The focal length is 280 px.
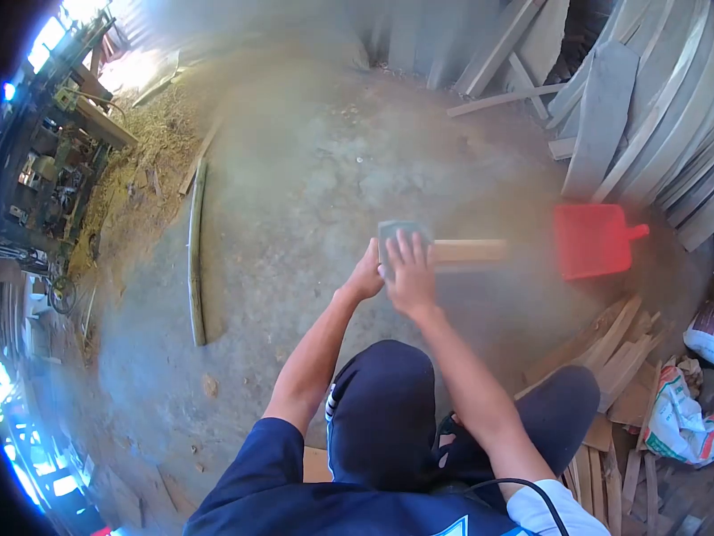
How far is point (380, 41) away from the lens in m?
0.841

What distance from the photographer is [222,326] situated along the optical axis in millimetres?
782

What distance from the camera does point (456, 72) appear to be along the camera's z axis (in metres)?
0.815

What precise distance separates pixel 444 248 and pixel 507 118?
0.606 m

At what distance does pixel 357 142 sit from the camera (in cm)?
84.4

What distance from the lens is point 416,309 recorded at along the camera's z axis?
1.551ft

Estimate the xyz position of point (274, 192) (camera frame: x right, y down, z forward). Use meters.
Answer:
(-0.267, -0.238, 0.825)

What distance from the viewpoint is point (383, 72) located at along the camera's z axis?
87.1 cm

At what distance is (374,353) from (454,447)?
0.438 m

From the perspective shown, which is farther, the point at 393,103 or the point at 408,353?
the point at 393,103

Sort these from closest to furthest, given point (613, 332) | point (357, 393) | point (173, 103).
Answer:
point (357, 393) → point (613, 332) → point (173, 103)

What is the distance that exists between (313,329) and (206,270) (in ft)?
1.825

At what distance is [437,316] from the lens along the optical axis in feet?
1.516

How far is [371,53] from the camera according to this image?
856mm

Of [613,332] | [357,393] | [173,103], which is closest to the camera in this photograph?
[357,393]

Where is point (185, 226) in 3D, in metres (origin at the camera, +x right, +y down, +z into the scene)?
(-0.617, -0.146, 0.839)

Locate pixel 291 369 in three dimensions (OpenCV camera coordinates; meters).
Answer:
(-0.102, 0.151, 0.388)

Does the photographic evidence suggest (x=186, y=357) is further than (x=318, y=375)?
Yes

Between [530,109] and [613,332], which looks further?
[530,109]

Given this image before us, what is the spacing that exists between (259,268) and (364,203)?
0.367m

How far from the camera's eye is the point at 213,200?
0.856 meters

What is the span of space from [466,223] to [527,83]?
65.4 centimetres

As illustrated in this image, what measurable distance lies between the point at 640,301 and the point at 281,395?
1.210 meters
